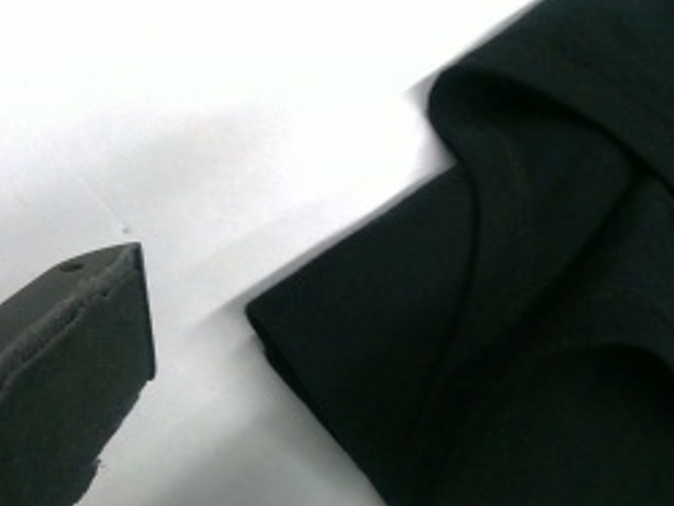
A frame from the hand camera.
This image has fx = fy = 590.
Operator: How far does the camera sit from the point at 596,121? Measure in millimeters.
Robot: 163 mm
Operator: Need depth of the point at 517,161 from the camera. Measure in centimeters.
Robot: 16.4 cm
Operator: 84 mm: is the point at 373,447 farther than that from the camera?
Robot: yes
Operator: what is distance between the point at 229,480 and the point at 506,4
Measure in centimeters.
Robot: 19.4 cm
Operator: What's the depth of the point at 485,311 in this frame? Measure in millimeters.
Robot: 149 mm
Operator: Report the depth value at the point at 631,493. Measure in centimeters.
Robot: 15.0 cm
